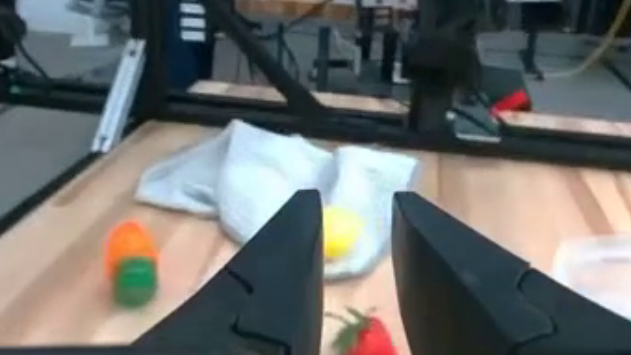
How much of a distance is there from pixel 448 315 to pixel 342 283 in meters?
0.41

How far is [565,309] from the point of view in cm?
6.8

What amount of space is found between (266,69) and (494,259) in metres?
0.70

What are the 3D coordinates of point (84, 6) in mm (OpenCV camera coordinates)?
(-1298, -957, 3306)

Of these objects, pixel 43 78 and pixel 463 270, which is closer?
pixel 463 270

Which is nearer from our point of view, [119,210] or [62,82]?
[119,210]

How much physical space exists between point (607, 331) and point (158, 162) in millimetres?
643

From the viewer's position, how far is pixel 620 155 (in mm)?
722

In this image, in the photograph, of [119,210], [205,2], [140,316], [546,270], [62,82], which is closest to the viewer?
[140,316]

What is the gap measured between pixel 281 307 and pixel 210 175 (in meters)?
0.54

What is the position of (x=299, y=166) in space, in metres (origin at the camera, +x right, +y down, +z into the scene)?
(-0.016, -0.012, 0.597)

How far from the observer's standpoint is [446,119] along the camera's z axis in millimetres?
735

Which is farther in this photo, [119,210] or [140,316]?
[119,210]

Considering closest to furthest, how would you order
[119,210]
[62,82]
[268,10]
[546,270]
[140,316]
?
[140,316]
[546,270]
[119,210]
[62,82]
[268,10]

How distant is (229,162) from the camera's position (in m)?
0.58

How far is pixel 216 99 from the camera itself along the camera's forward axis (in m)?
0.82

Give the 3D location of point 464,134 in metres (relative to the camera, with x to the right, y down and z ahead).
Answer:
(0.180, -0.052, 0.732)

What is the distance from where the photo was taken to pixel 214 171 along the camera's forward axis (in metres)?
0.60

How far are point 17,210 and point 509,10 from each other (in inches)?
19.06

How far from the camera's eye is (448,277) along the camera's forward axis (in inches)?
3.23

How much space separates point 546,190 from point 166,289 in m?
0.41

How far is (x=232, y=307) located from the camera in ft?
0.22

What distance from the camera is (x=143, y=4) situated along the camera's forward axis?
0.73 metres
